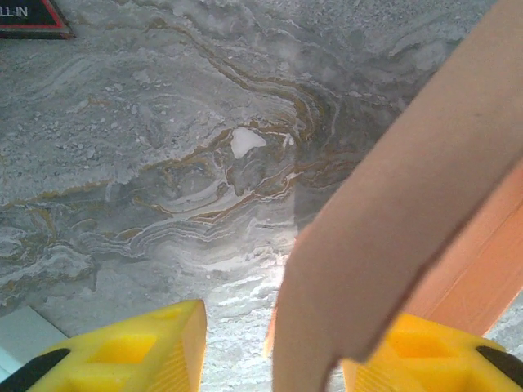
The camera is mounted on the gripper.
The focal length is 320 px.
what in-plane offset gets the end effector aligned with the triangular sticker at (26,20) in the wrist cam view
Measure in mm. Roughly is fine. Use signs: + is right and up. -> (-144, +85)
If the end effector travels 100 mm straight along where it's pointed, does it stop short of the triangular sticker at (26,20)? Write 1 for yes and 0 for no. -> 1
